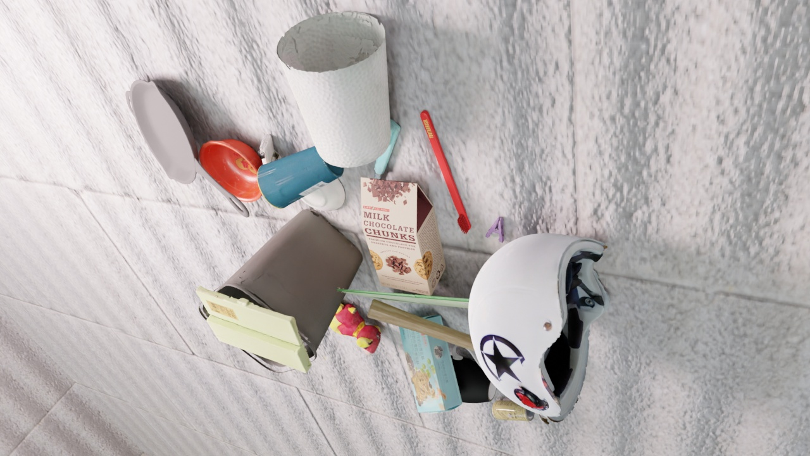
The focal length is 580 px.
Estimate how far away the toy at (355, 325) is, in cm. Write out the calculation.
Edges: (335, 313), (380, 340)
Actual span ≈ 10.9 cm
Span in pixels = √((380 - 335)² + (340 - 313)²) = 52 px
Distance = focal length · actual span / span in pixels = 580 · 10.9 / 52 = 121.6 cm
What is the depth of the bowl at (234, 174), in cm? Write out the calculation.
Edges: (203, 144), (260, 198)
Actual span ≈ 13.8 cm
Span in pixels = √((260 - 203)² + (198 - 144)²) = 79 px
Distance = focal length · actual span / span in pixels = 580 · 13.8 / 79 = 101.3 cm
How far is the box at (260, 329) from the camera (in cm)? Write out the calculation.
Edges: (197, 288), (308, 370)
Actual span ≈ 22.3 cm
Span in pixels = √((308 - 197)² + (370 - 288)²) = 138 px
Distance = focal length · actual span / span in pixels = 580 · 22.3 / 138 = 93.7 cm
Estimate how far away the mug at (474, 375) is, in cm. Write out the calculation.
Edges: (457, 346), (472, 403)
Actual span ≈ 11.4 cm
Span in pixels = √((472 - 457)² + (403 - 346)²) = 59 px
Distance = focal length · actual span / span in pixels = 580 · 11.4 / 59 = 112.1 cm
